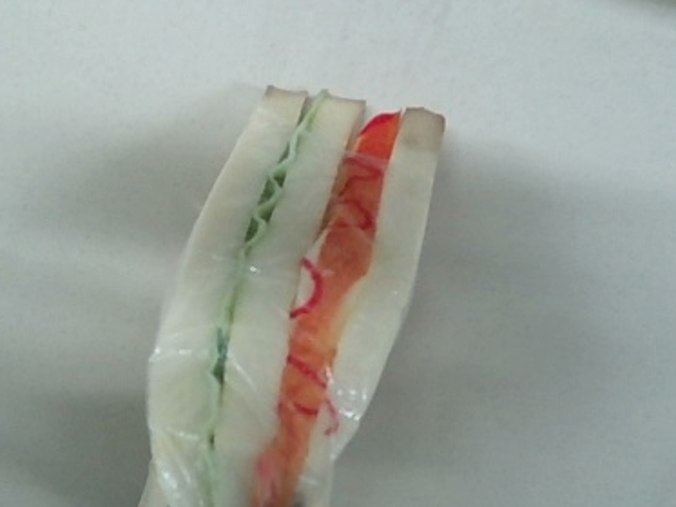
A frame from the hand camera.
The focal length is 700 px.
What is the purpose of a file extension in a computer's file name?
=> A file extension indicates the format of a file, which helps the computer determine which program should open it.
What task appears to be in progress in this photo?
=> Possibly picking up or placing a wrapped item
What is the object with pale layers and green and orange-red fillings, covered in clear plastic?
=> A wrapped sandwich
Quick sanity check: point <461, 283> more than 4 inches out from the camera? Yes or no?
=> yes
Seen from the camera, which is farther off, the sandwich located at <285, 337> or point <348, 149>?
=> point <348, 149>
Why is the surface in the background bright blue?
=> The surface in the background is not bright blue; it is a pale grey or off-white.
